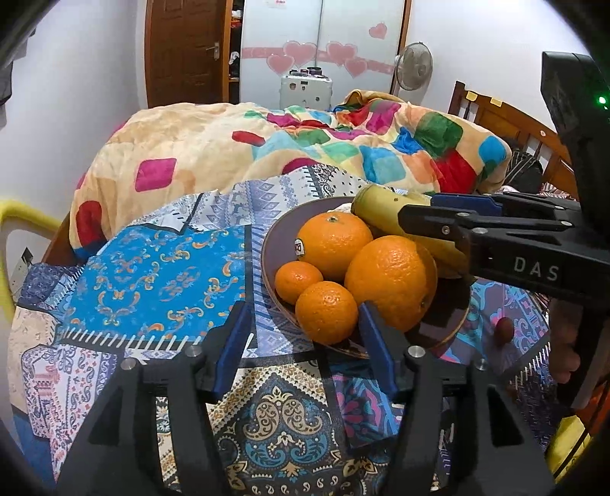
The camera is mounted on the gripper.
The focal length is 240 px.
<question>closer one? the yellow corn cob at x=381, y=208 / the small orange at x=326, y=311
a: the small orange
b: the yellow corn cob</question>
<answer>a</answer>
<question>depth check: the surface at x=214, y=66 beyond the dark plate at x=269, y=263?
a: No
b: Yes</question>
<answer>b</answer>
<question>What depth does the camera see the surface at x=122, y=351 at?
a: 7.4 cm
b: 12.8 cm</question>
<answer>b</answer>
